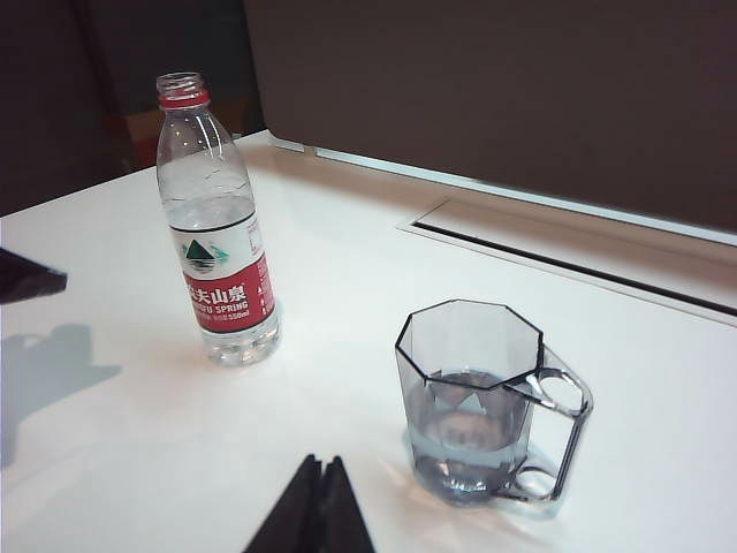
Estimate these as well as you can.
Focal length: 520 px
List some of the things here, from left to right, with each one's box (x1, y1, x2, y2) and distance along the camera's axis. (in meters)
- plastic water bottle: [157, 73, 279, 366]; 0.363 m
- clear glass mug: [395, 300, 593, 505]; 0.343 m

